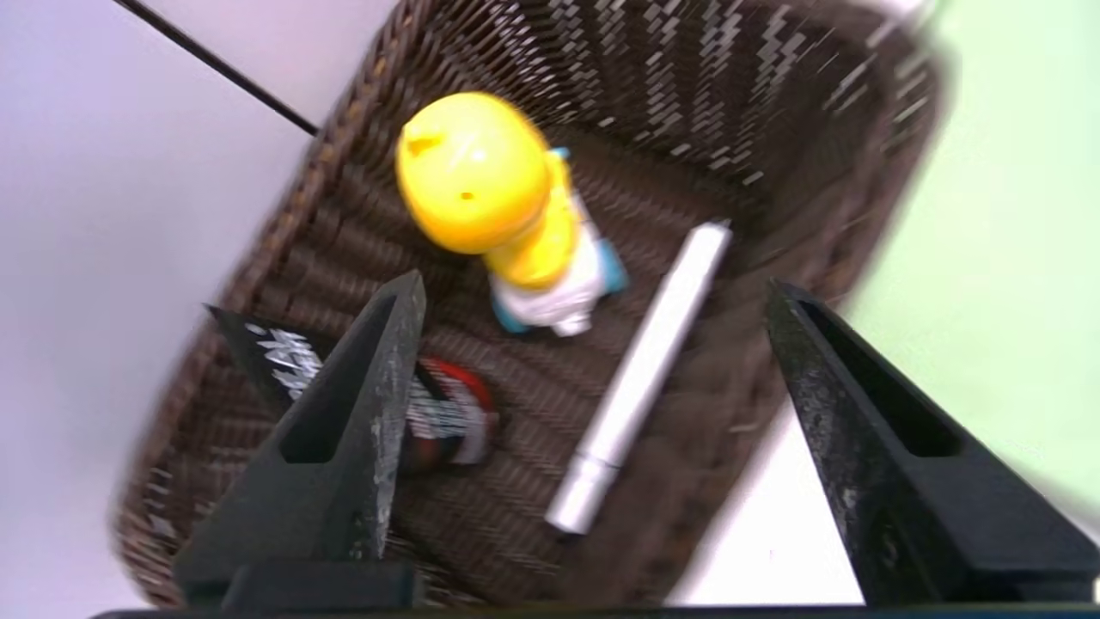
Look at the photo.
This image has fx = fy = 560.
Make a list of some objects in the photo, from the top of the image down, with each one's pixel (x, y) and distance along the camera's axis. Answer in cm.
1. brown woven basket: [803, 125]; 20.4 cm
2. yellow toy figure: [473, 173]; 17.0 cm
3. light green object: [984, 291]; 22.6 cm
4. white marker: [624, 408]; 26.0 cm
5. black red package: [452, 419]; 21.7 cm

